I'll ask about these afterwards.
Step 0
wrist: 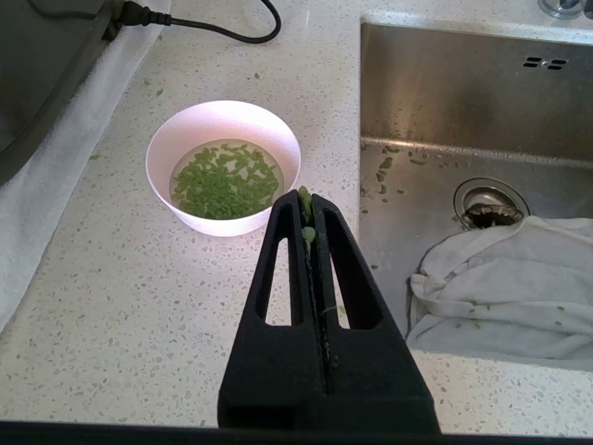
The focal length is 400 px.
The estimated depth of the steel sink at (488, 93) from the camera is 49.4 centimeters.
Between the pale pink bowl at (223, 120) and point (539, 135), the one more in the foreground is the pale pink bowl at (223, 120).
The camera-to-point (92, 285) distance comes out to 29.7 centimeters.
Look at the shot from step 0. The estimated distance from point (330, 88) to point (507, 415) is 32.3 centimeters.
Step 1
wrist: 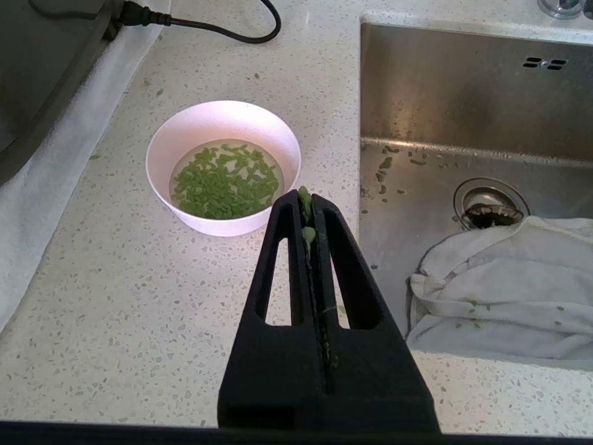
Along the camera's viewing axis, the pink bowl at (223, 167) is 33.1 centimeters out.
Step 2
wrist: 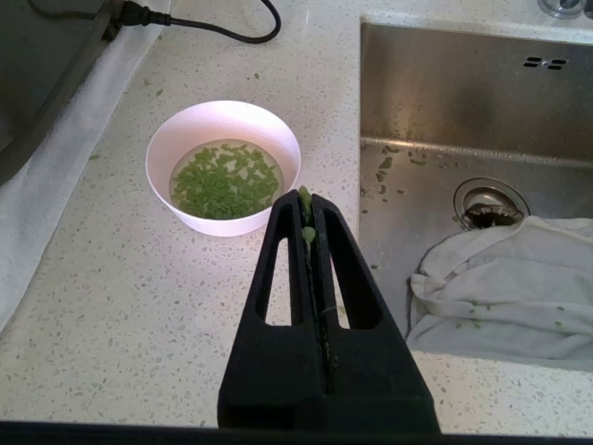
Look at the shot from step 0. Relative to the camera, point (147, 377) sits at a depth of 26.7 centimeters.
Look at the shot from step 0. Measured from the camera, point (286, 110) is 39.7 centimeters away.
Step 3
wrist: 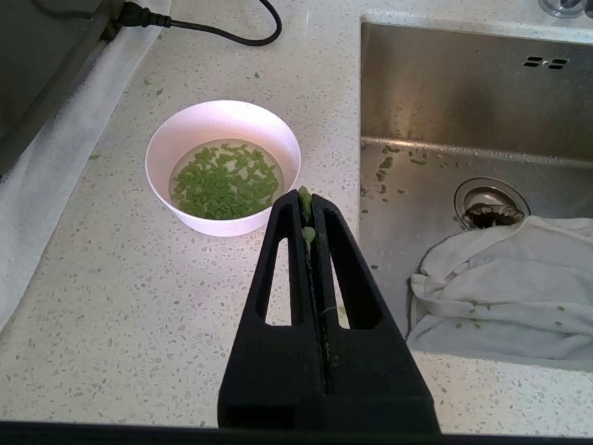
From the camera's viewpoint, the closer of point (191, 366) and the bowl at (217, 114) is point (191, 366).
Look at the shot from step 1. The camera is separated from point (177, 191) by 31.5 centimeters.
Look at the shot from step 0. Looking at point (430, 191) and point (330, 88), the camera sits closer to point (330, 88).
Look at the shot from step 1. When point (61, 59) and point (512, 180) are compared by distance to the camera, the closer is point (61, 59).
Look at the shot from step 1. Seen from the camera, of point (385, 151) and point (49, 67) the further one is point (385, 151).
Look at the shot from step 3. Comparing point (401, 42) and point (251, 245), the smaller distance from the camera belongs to point (251, 245).
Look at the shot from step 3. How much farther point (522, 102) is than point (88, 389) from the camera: 24.0 centimeters.
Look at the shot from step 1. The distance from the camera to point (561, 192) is 53.8 centimeters.
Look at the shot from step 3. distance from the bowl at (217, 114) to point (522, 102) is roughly 38.8 centimeters
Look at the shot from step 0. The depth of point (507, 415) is 27.5 centimeters.
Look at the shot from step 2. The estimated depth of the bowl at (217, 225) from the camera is 29.1 centimeters.
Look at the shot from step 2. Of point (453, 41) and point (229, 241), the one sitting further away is point (453, 41).
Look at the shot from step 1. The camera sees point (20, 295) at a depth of 28.6 centimeters.
